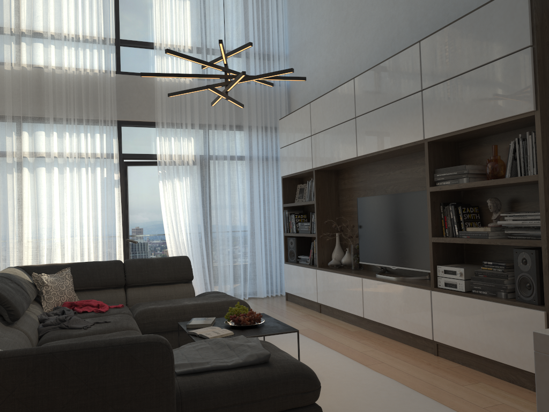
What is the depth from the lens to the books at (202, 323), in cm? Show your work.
Edges: (187, 323), (214, 323)
Real size parallel to the image plane ≈ 20.3 cm
Size in the image = 214 - 187 = 27 px
Focal length ≈ 480 px
Distance = focal length * real size / size in the image = 480 * 20.3 / 27 = 360.9 cm
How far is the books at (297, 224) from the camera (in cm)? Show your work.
Edges: (300, 213), (300, 232)
Real size parallel to the image plane ≈ 25.9 cm
Size in the image = 232 - 213 = 19 px
Distance = focal length * real size / size in the image = 480 * 25.9 / 19 = 654.3 cm
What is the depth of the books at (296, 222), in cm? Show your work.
Edges: (298, 213), (298, 232)
Real size parallel to the image plane ≈ 25.9 cm
Size in the image = 232 - 213 = 19 px
Distance = focal length * real size / size in the image = 480 * 25.9 / 19 = 654.3 cm
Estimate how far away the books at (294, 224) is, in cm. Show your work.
Edges: (298, 213), (292, 233)
Real size parallel to the image plane ≈ 28.0 cm
Size in the image = sqrt((298 - 292)^2 + (233 - 213)^2) = 21 px
Distance = focal length * real size / size in the image = 480 * 28.0 / 21 = 640.0 cm
